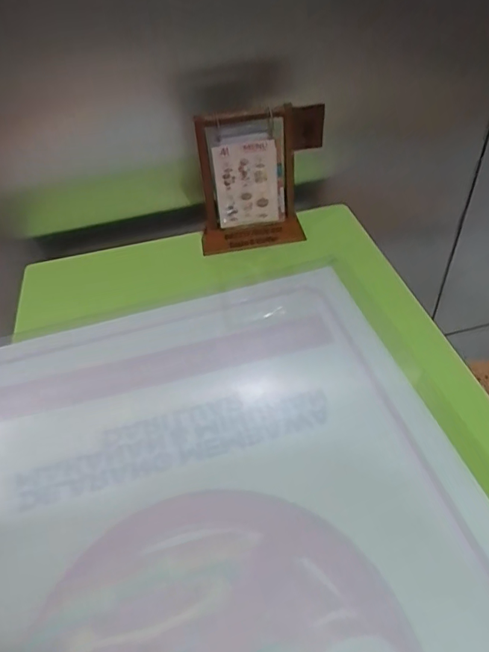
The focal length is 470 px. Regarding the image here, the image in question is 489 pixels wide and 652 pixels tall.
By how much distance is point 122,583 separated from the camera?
45.1 cm

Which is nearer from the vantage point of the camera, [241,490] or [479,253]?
[241,490]

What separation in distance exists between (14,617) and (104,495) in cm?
13.3

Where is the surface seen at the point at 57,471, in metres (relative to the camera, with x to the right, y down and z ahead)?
(-0.216, 0.168, 0.537)

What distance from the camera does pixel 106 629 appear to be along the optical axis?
42.1 cm

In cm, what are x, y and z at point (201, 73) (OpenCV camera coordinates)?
(-7.7, -45.1, 83.4)

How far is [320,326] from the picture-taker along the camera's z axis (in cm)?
65.8

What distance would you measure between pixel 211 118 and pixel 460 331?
1011mm

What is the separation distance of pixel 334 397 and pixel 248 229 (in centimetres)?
36.6

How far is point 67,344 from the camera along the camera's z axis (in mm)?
683

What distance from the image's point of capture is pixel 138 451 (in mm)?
552

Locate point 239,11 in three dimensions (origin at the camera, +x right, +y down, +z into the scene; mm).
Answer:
(-8, -463, 685)

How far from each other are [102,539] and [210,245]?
508mm

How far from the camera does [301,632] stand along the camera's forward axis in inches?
16.14

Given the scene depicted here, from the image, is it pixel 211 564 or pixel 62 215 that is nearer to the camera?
pixel 211 564

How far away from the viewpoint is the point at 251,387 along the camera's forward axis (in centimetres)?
59.8

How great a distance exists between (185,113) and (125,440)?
75.4cm

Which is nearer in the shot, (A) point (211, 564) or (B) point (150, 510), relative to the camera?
(A) point (211, 564)

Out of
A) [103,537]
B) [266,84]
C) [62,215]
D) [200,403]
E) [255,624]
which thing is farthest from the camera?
[62,215]

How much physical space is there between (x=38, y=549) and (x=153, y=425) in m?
0.174

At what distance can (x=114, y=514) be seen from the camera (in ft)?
1.655

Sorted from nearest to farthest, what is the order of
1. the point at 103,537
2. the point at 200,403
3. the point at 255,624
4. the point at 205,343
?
the point at 255,624 < the point at 103,537 < the point at 200,403 < the point at 205,343

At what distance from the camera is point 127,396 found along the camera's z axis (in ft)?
2.019
